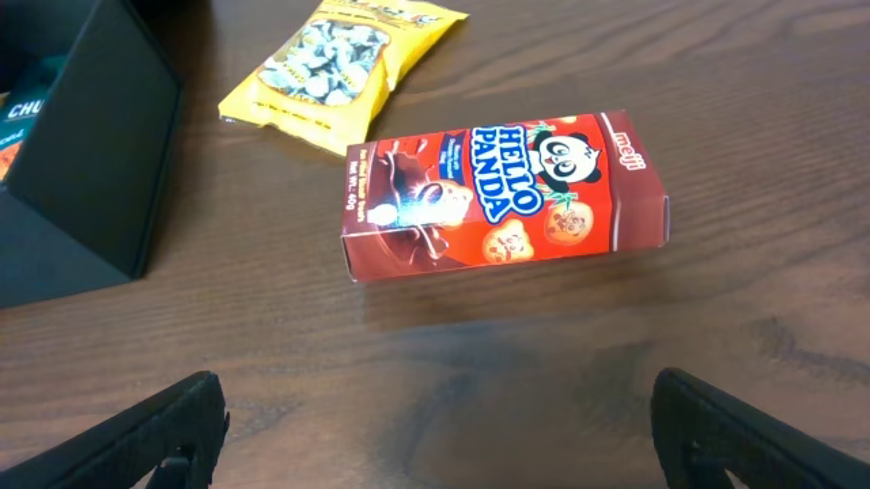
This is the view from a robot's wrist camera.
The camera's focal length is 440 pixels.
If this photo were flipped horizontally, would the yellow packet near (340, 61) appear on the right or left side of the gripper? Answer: Right.
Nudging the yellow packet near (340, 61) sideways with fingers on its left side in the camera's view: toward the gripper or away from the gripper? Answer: Toward the gripper.
